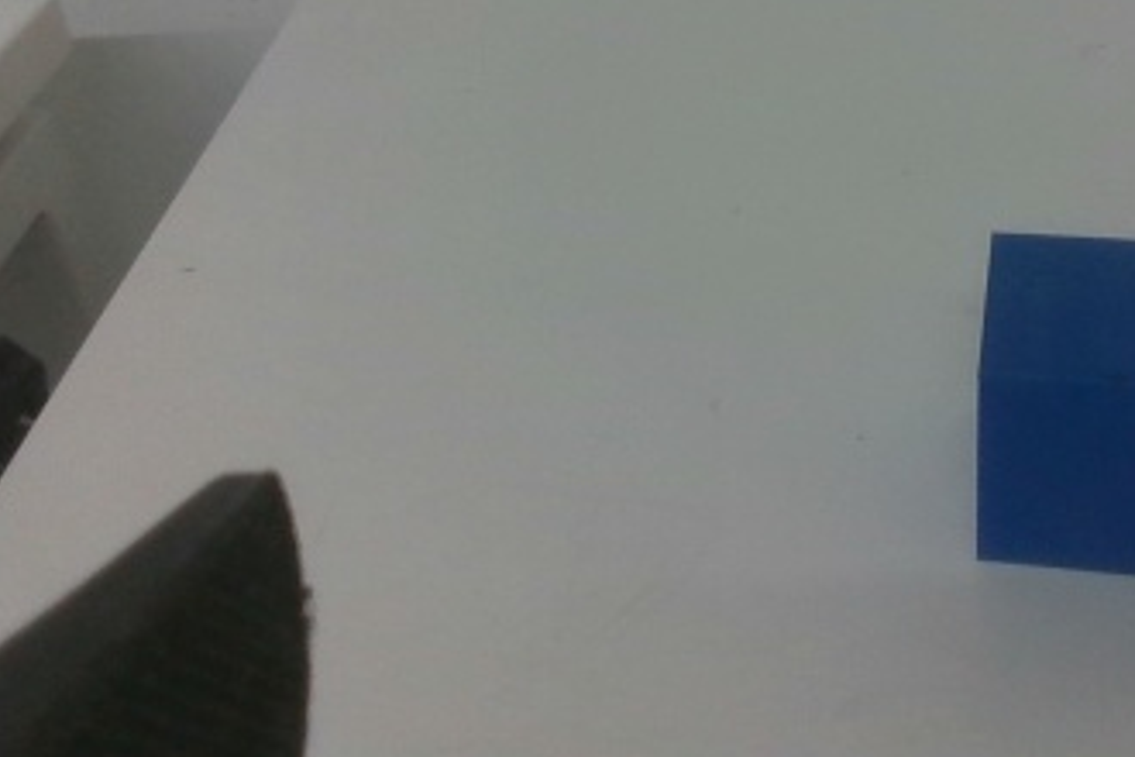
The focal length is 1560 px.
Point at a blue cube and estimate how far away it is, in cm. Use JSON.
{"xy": [1109, 404], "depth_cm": 30.2}
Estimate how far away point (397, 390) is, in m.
0.404
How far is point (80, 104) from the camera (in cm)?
69.5
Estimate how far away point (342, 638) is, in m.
0.331
